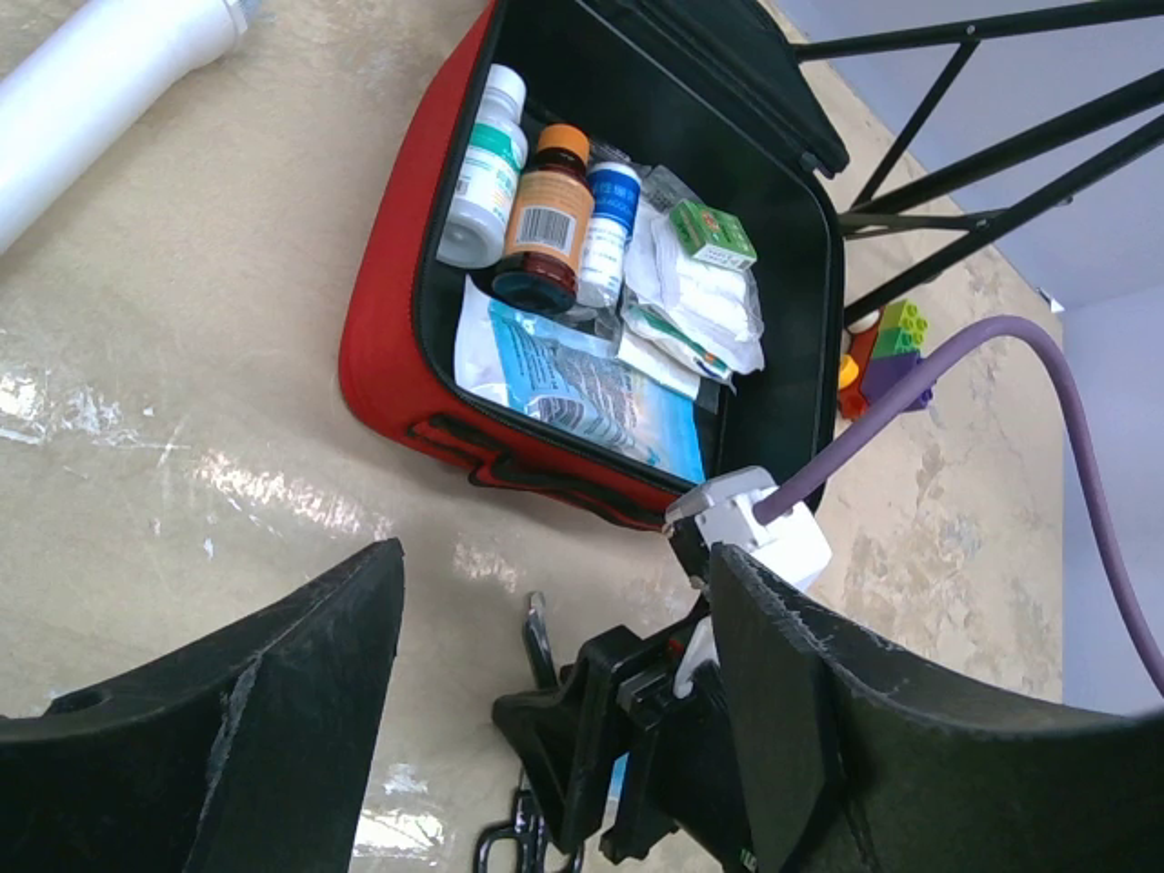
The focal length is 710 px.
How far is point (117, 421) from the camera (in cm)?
27.2
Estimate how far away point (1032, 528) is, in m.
0.75
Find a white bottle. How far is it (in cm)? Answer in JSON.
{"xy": [495, 159], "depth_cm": 33.4}
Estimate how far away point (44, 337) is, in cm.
26.2
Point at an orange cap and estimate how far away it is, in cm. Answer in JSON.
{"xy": [568, 137], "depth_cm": 37.8}
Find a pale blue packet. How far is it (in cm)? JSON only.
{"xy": [522, 362], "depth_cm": 35.0}
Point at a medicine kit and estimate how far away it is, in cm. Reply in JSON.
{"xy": [688, 86], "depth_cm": 38.3}
